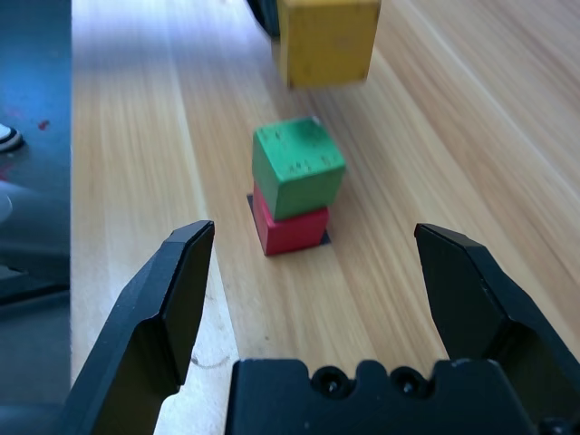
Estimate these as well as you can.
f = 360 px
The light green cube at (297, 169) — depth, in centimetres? Its depth is about 18.9 centimetres.
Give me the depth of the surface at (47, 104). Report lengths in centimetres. The depth is 136.0 centimetres.
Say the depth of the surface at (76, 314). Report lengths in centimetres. Looks like 21.1 centimetres.
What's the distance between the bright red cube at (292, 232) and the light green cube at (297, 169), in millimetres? Close to 52 millimetres.
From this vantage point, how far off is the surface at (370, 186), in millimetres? 291 millimetres, roughly.
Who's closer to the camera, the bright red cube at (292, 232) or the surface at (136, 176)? That would be the bright red cube at (292, 232).
